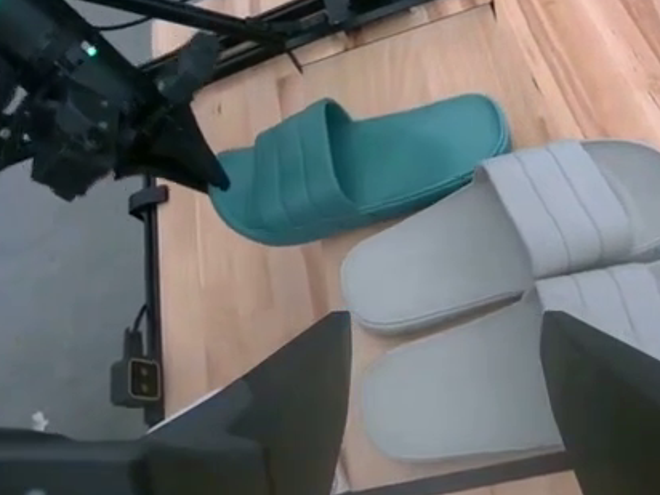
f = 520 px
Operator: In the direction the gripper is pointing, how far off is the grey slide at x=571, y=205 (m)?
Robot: 0.226 m
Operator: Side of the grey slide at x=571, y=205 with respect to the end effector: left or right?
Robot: right
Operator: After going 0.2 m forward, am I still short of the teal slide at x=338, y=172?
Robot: yes
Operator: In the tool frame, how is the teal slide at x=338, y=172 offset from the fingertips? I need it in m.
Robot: 0.065 m to the left; 0.044 m down; 0.325 m forward
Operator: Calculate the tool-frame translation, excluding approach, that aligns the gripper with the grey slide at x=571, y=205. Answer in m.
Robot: 0.097 m to the right; 0.042 m down
